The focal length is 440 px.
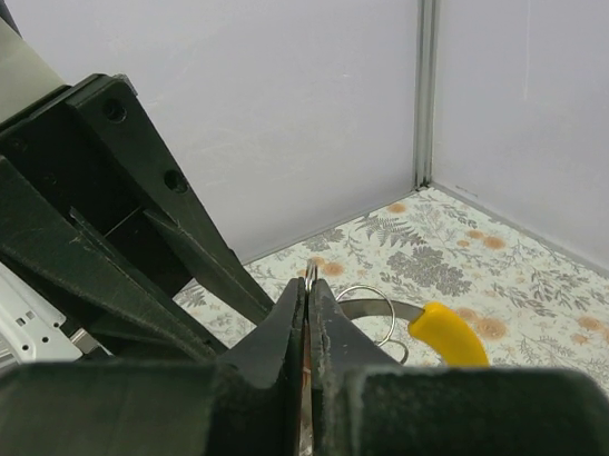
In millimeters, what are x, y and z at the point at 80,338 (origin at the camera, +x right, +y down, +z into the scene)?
(-237, 118, 461)

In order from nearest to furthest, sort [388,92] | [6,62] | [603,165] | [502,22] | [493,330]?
1. [6,62]
2. [493,330]
3. [603,165]
4. [502,22]
5. [388,92]

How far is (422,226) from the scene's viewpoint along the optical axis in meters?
0.865

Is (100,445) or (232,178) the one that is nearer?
(100,445)

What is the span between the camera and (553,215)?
2.553 feet

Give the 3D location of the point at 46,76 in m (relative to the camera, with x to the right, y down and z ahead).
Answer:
(-0.093, -0.055, 0.158)

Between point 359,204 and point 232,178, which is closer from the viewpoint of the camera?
point 232,178

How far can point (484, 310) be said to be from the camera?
66.1 centimetres

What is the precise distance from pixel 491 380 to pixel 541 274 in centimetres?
78.2

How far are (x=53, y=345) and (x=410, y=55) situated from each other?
0.801 meters

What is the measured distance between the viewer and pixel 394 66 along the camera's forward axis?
880 mm

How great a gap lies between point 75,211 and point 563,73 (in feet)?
2.460

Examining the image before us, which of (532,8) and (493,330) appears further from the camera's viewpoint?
(532,8)

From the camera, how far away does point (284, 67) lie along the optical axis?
30.22 inches

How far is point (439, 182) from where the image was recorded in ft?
3.347

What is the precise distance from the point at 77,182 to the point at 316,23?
698mm

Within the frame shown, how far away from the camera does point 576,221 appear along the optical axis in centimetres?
74.2

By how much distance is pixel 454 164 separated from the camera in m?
0.953

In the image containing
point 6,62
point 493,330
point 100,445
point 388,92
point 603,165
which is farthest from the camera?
point 388,92

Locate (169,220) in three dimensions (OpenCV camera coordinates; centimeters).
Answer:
(-5.0, -0.3, 16.4)

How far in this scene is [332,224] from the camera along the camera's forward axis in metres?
0.965

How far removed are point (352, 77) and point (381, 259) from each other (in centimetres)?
35.6

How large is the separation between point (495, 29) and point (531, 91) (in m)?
0.126
